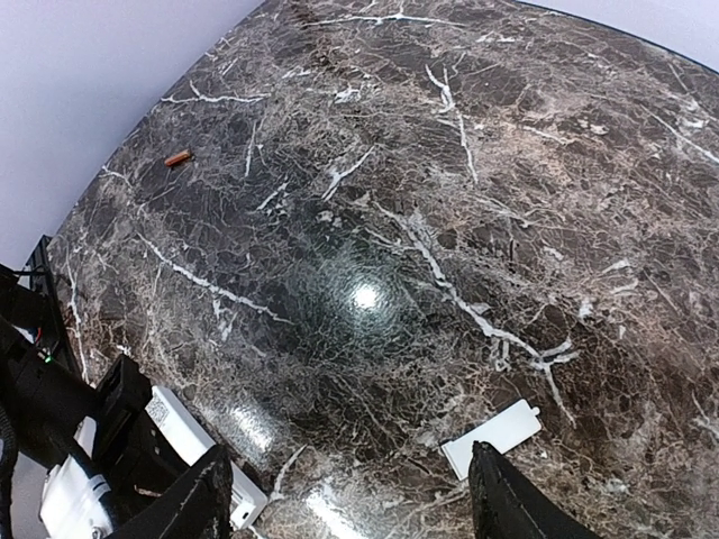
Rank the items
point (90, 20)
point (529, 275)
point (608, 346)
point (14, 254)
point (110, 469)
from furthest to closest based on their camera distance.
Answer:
1. point (14, 254)
2. point (90, 20)
3. point (529, 275)
4. point (608, 346)
5. point (110, 469)

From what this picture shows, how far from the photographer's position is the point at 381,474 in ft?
0.769

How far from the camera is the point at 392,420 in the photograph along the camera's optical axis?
247 millimetres

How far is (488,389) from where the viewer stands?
0.233 meters

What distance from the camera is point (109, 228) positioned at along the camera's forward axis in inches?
18.95

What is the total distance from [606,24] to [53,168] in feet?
2.907

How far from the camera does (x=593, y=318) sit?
0.222 metres

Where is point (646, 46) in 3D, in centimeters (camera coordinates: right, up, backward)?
(32.3, 24.3, -28.1)

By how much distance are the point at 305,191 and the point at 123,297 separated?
257 mm

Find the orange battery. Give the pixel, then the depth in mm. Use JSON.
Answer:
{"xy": [178, 158], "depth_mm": 463}

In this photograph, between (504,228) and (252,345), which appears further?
(252,345)

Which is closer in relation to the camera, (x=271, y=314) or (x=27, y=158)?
(x=271, y=314)

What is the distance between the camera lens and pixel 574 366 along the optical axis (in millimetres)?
216

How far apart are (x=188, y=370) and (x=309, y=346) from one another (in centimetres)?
12.7

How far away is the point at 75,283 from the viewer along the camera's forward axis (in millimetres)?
467

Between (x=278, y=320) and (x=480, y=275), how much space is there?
0.538 ft

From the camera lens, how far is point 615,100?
0.274 metres

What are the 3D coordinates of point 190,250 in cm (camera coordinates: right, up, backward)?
(-16.9, 2.1, -38.8)
